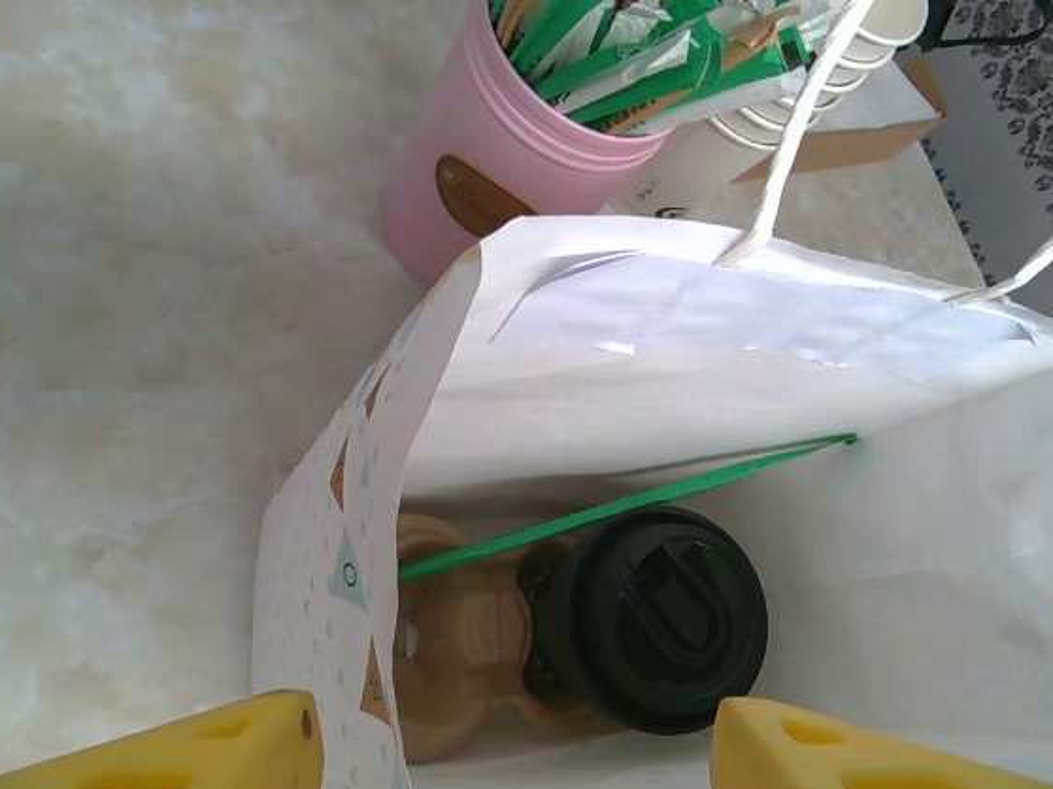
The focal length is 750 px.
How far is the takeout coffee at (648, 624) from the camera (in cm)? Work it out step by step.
Actual size ≈ 8.4 cm
Endpoints: (646, 731), (652, 508)
Apparent size = sqrt((652 - 646)^2 + (731 - 508)^2) = 223 px
Distance from the camera = focal length * actual size / apparent size = 750 * 8.4 / 223 = 28.3 cm
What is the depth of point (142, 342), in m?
0.35
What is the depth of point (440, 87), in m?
0.34
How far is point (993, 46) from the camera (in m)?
0.67
